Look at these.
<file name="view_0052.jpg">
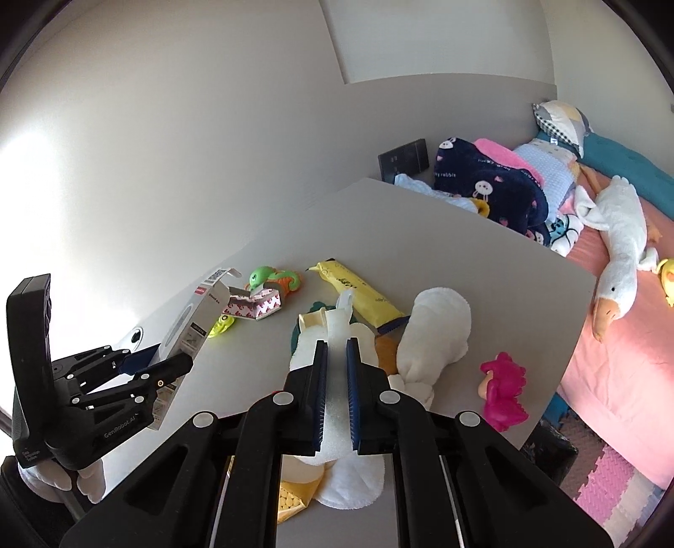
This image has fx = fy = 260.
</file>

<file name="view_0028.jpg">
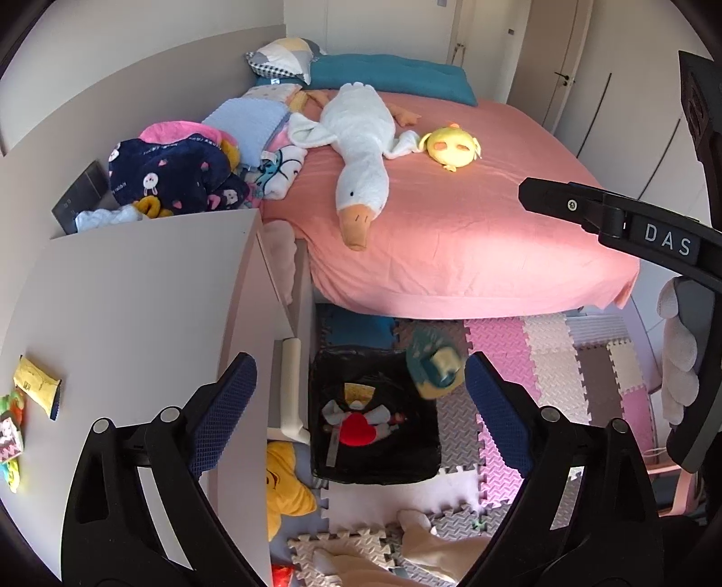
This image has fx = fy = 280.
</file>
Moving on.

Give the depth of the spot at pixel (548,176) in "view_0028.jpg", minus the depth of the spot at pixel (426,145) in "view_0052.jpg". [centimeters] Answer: 37.6cm
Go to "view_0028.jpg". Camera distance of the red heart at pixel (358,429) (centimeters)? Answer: Approximately 78.5cm
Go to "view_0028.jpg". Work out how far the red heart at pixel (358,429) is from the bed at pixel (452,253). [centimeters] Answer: Approximately 60.0cm
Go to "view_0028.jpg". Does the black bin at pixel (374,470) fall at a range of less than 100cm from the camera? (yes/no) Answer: Yes
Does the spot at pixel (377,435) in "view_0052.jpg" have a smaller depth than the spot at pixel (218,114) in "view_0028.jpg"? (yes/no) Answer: Yes
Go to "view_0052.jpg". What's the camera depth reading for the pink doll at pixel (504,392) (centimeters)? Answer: Approximately 15.8cm
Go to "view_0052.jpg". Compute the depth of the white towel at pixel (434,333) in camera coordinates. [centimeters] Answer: Approximately 20.6cm
